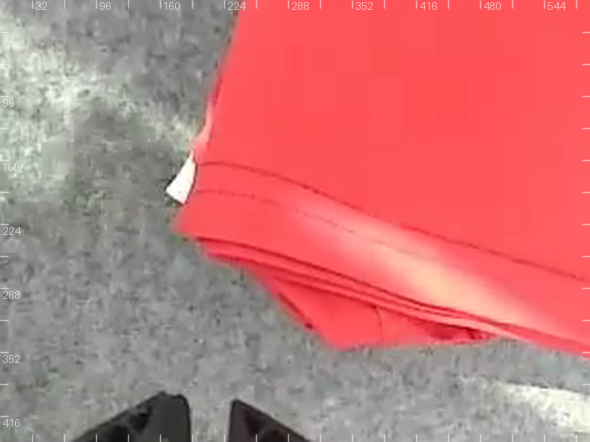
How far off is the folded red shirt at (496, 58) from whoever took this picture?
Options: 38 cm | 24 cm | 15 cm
24 cm
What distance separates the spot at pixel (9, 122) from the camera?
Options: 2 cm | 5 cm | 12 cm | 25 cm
25 cm
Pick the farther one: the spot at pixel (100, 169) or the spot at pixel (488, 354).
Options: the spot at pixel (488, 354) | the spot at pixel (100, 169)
the spot at pixel (488, 354)
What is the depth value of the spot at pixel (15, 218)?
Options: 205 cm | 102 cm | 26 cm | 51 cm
26 cm
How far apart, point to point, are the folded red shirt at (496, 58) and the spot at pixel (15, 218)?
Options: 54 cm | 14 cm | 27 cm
14 cm
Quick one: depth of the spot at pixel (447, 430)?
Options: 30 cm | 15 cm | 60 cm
30 cm
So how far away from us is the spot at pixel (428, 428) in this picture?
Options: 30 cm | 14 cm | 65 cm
30 cm
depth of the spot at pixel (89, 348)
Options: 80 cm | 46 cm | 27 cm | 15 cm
27 cm
